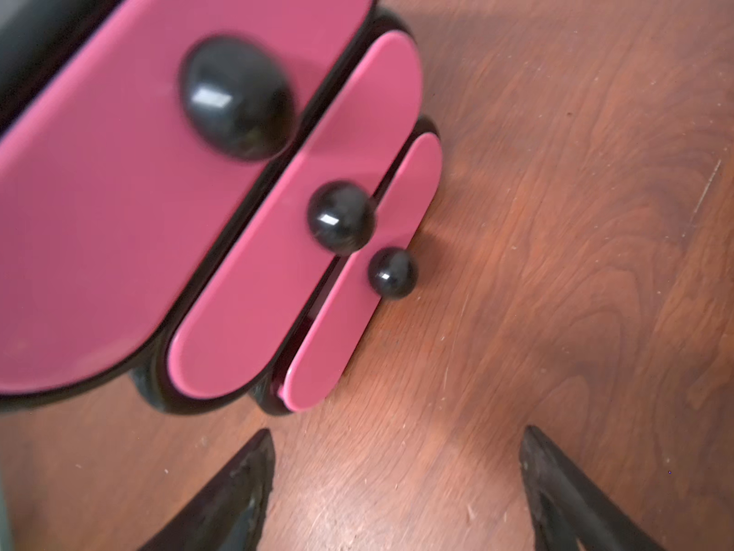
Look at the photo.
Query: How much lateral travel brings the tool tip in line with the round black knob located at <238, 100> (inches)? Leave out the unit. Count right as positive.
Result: -1.7
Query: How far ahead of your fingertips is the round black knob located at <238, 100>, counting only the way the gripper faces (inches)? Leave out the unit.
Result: 1.2
